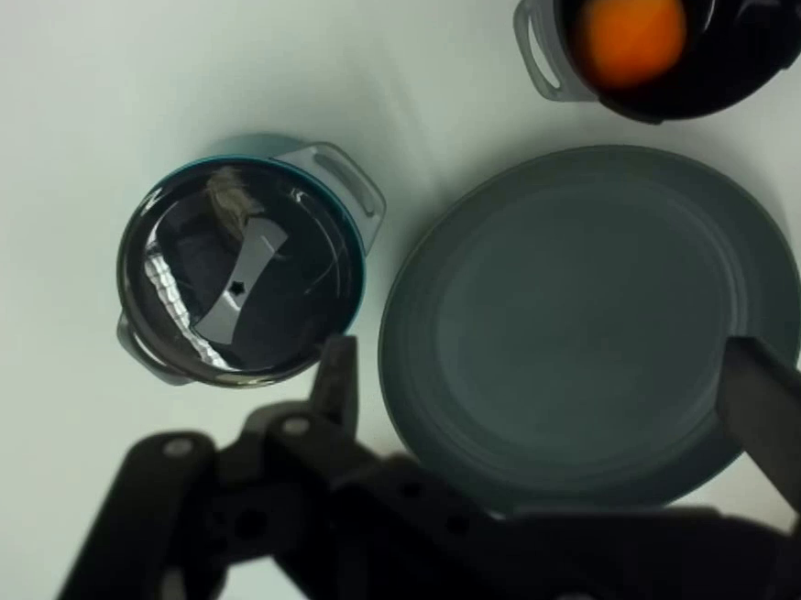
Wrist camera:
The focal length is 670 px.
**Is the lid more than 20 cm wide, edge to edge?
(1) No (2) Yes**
(1)

